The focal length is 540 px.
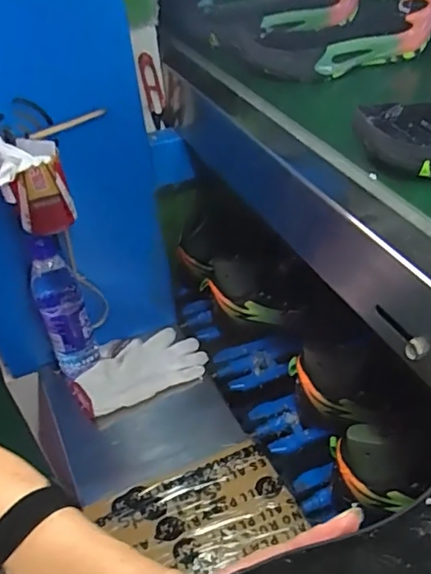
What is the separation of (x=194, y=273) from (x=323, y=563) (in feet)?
2.636

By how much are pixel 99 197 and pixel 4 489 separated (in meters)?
0.556

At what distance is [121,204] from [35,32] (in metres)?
0.220

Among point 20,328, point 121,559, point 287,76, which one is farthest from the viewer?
point 20,328

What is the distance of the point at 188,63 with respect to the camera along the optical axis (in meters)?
0.764

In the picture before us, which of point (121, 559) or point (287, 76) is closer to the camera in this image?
point (121, 559)

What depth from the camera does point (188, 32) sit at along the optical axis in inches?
31.25

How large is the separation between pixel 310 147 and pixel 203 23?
0.330m

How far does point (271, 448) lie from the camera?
74.0cm

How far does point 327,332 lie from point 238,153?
360 mm

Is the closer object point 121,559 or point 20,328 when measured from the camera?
point 121,559

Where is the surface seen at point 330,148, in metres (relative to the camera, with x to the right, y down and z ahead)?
(0.111, -0.124, 0.535)

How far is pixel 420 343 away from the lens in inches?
15.12

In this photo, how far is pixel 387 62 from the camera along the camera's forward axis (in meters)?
0.720

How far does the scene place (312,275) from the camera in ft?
2.818

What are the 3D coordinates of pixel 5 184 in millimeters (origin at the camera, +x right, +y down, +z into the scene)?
(-228, -103, 646)

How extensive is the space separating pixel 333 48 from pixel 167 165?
0.844 ft

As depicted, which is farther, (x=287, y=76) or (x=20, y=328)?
(x=20, y=328)

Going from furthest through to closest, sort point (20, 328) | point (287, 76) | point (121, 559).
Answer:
point (20, 328), point (287, 76), point (121, 559)

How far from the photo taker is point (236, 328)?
3.018 feet

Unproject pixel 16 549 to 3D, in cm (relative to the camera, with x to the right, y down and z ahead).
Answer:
(-11.7, 15.5, 30.1)

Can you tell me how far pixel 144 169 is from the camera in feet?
2.575

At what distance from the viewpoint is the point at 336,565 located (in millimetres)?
230
